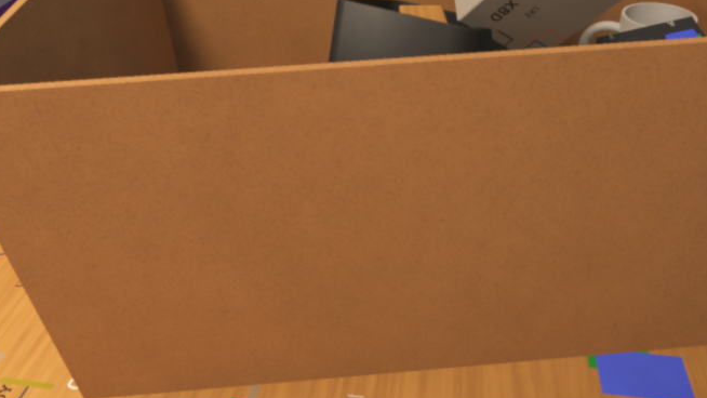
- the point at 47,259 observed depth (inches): 12.1
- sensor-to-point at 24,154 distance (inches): 10.5
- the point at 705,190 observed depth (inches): 12.3
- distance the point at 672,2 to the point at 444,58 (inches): 21.4
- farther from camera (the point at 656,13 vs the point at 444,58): point at 656,13
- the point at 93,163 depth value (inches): 10.8
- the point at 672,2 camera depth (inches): 26.2
